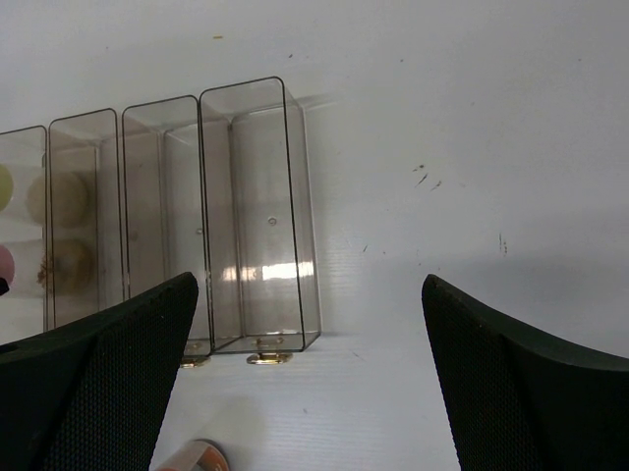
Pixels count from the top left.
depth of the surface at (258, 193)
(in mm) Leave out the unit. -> 381
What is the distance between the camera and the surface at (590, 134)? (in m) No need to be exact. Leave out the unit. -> 0.32
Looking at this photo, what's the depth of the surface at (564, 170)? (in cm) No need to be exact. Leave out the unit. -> 32
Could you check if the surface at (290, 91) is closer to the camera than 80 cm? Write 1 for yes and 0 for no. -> 1
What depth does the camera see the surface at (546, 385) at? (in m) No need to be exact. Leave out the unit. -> 0.07
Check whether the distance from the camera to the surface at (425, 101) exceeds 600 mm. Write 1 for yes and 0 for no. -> 0
